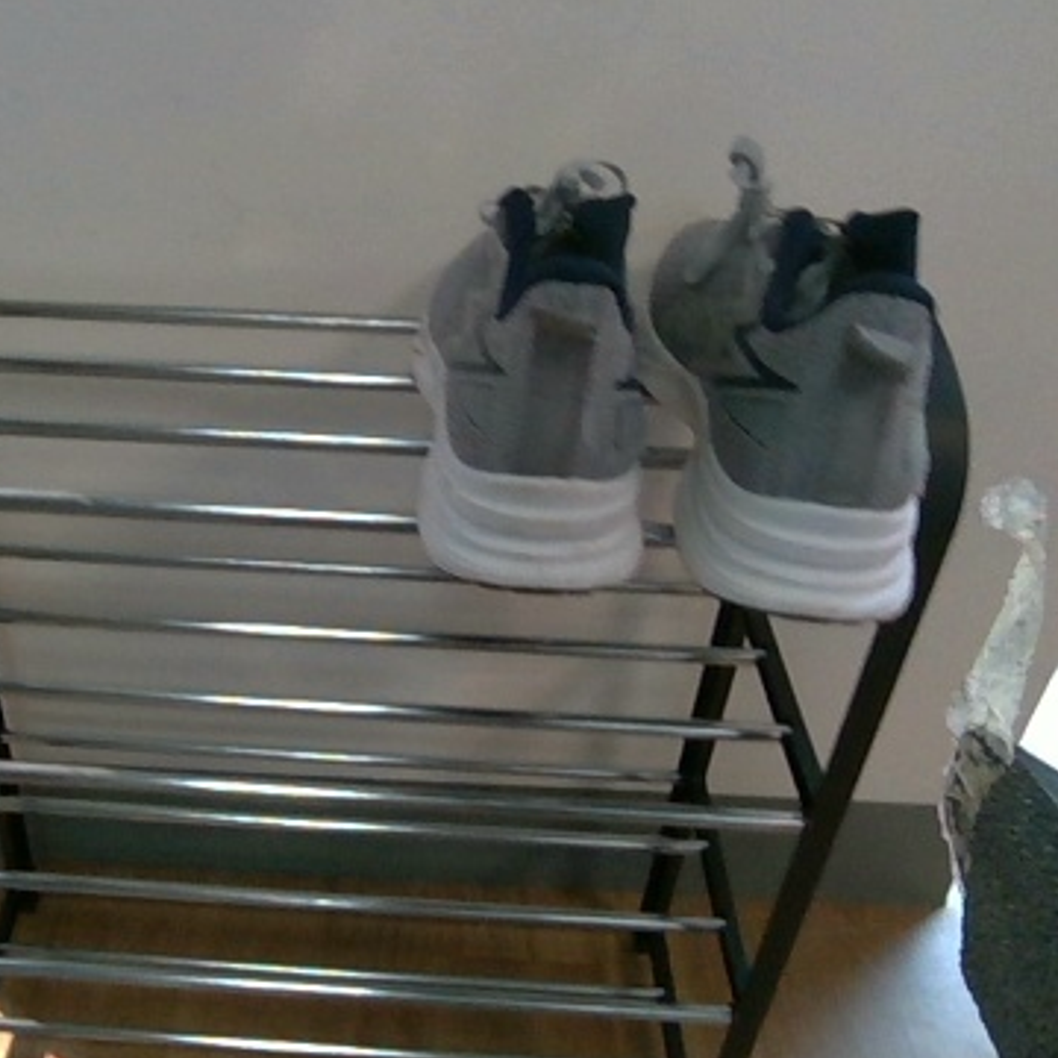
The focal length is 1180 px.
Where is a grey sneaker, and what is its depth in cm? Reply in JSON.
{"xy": [521, 348], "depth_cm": 36.9}
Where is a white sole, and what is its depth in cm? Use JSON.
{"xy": [504, 530], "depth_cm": 37.9}
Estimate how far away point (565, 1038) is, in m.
0.770
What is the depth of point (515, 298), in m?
0.374
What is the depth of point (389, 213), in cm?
53.5
